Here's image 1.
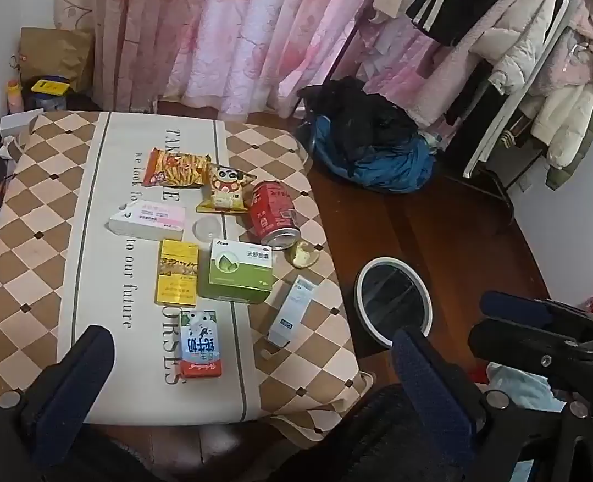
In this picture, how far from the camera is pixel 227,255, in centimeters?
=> 44.3 cm
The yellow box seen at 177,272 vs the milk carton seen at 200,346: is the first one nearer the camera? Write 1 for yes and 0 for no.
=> 0
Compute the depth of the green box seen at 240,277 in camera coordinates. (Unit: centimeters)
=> 43.4 cm
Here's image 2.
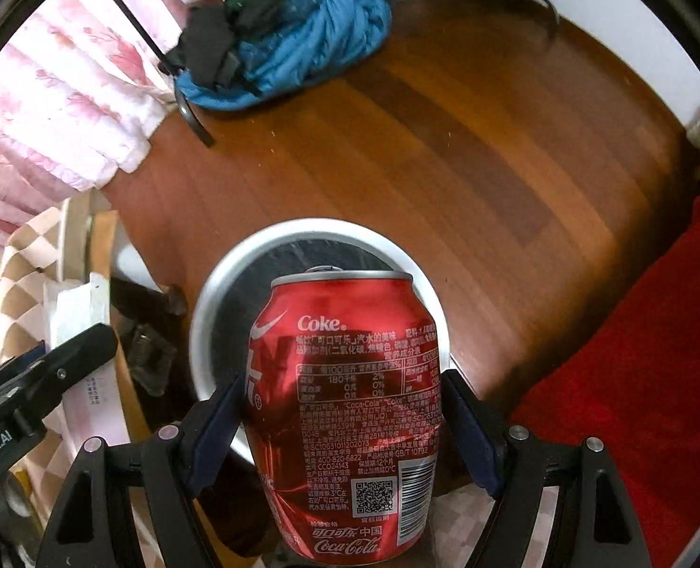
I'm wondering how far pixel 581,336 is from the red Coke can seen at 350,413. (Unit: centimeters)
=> 58.3 cm
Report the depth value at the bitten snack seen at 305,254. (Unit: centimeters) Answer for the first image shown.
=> 56.0 cm
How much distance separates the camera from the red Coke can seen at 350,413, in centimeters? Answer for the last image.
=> 7.6 cm
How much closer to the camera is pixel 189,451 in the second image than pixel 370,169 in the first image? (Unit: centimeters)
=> 126.0 cm
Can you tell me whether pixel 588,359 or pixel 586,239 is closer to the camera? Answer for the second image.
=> Pixel 588,359
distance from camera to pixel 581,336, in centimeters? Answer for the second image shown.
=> 43.3 cm
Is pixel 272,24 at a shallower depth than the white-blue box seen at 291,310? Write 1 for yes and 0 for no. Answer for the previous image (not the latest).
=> 0
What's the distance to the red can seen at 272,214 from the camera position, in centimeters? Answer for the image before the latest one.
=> 51.9 cm
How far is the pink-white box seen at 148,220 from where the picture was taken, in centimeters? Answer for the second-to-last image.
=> 44.9 cm
